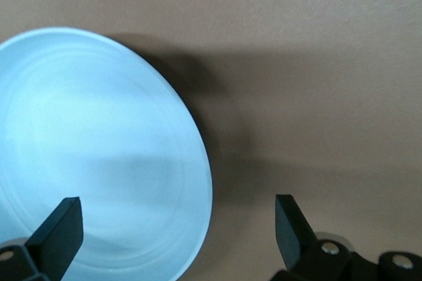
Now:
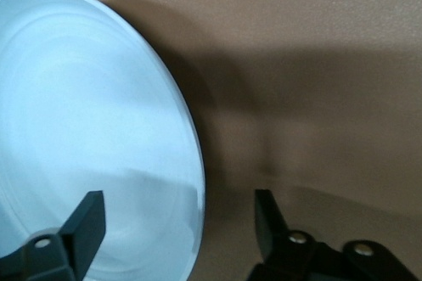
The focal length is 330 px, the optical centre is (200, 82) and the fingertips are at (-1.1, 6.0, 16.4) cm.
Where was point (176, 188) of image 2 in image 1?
[179, 166]
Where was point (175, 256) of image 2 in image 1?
[187, 230]
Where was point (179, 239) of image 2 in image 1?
[190, 214]
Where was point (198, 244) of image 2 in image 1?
[206, 214]
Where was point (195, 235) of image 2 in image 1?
[205, 207]
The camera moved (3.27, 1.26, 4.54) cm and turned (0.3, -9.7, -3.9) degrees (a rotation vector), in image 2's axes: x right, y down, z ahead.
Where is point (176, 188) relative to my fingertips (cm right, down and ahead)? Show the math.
In image 1: (179, 166)
Lens distortion: small
With the camera's turn undone = (179, 166) rotated by (-0.3, 9.7, 3.9) degrees = (229, 168)
Parallax in x = 229 − 176 = 53 px
Pixels from centre = 229 − 200 = 29 px
Depth = (focal length × move right − pixels from centre × move ahead) ÷ parallax = (330 × 3.27 − 29 × 4.54) ÷ 53 = (1079.1 − 131.66) ÷ 53 = 947.44 ÷ 53 = 17.9 cm
Right of the camera = (x − centre x) × depth ÷ focal length = (176 − 200) × 17.9 ÷ 330 = -1.3 cm
Down from the camera = (y − centre y) × depth ÷ focal length = (188 − 82) × 17.9 ÷ 330 = 5.7 cm
From the fingertips = (right, down, depth) − fingertips = (-1.3, 5.7, 17.9) − (-1.1, 6.0, 16.4) = (-0.2, -0.3, 1.5) cm
If I closed now, would that point be between the fingertips? no
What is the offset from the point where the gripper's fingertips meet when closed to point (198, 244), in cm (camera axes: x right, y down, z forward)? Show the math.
In image 1: (206, 214)
Lens distortion: small
With the camera's turn undone = (206, 214) rotated by (-0.3, 9.7, 3.9) degrees = (253, 220)
Parallax in x = 253 − 198 = 55 px
Pixels from centre = 253 − 200 = 53 px
Depth = (focal length × move right − pixels from centre × move ahead) ÷ parallax = (330 × 3.27 − 53 × 4.54) ÷ 55 = (1079.1 − 240.62) ÷ 55 = 838.48 ÷ 55 = 15.2 cm
Right of the camera = (x − centre x) × depth ÷ focal length = (198 − 200) × 15.2 ÷ 330 = -0.1 cm
Down from the camera = (y − centre y) × depth ÷ focal length = (244 − 82) × 15.2 ÷ 330 = 7.5 cm
From the fingertips = (right, down, depth) − fingertips = (-0.1, 7.5, 15.2) − (-1.1, 6.0, 16.4) = (1.0, 1.5, -1.2) cm
If I closed now, would that point be between the fingertips? maybe
